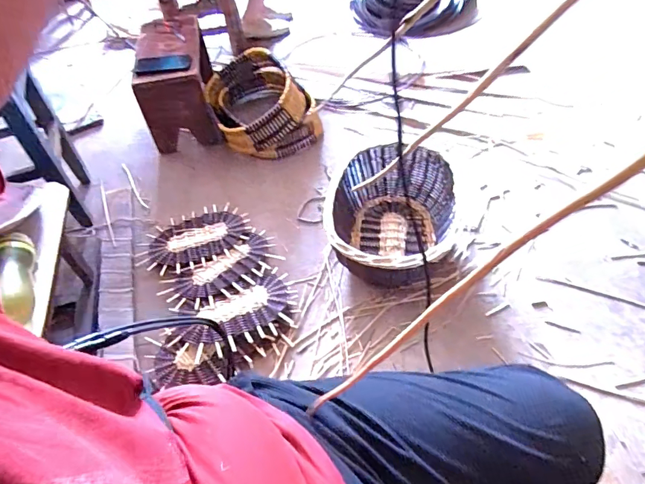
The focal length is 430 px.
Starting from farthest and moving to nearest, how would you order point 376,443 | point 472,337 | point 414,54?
1. point 414,54
2. point 472,337
3. point 376,443

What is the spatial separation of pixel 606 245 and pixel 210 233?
102.7 centimetres

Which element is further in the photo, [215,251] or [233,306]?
[215,251]

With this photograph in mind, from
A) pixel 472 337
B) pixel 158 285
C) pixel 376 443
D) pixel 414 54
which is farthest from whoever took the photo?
pixel 414 54

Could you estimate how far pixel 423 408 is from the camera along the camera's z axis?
41.2 cm

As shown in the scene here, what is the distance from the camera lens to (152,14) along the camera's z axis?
86.30 inches

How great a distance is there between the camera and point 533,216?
119.1 cm

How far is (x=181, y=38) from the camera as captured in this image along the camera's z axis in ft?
4.587

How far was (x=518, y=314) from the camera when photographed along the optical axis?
1.012m

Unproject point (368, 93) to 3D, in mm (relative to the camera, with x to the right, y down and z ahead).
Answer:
(169, -546, 1594)

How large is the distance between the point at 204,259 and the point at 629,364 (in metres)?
0.995

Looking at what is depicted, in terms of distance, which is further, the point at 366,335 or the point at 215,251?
the point at 215,251

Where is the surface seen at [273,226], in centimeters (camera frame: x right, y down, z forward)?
(-13.8, -4.3, 120.2)

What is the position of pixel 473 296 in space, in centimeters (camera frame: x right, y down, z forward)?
(35.8, 12.8, 103.2)

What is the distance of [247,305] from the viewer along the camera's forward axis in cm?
100.2

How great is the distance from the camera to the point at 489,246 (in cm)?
113.4

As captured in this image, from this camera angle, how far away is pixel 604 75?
1569 mm

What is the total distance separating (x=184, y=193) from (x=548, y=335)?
107.7 cm

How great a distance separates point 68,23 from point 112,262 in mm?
1585

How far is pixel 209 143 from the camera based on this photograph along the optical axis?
55.14 inches

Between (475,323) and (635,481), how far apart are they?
38.5 centimetres

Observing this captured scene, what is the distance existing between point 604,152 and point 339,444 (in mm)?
1374

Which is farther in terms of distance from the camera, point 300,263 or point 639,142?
point 639,142
